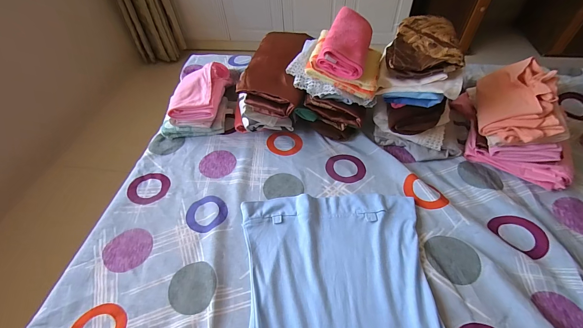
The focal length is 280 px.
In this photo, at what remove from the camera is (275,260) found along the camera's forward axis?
53.2 centimetres

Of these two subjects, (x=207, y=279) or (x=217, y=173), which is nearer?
(x=207, y=279)

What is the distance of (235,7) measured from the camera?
1.587 metres

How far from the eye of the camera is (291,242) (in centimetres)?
55.7

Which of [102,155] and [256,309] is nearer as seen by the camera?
[256,309]

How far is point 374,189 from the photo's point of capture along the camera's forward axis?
0.634 metres

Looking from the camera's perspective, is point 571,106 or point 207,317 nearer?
point 207,317

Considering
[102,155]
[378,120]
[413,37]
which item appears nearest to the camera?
[413,37]

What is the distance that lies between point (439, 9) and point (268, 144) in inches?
48.62

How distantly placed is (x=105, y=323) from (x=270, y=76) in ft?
1.881

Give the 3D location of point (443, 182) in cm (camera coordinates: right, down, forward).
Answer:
(34.7, 4.3, 63.0)

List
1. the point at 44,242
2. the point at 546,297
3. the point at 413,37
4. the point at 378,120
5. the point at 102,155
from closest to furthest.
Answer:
the point at 546,297, the point at 413,37, the point at 378,120, the point at 44,242, the point at 102,155

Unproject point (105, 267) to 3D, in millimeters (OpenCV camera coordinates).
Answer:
(-367, 205, 545)

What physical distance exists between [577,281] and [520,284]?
89mm

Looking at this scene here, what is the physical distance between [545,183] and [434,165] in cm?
21.9

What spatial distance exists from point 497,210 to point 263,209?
0.490 m

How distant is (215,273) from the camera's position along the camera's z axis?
51.6 cm

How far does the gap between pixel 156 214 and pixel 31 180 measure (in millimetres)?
1053

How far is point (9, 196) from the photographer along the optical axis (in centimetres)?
114.0

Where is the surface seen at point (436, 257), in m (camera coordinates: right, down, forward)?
(0.276, 0.179, 0.526)

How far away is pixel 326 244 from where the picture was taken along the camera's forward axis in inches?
21.72

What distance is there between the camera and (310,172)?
67.1 centimetres

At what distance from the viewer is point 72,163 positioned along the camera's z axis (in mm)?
1430
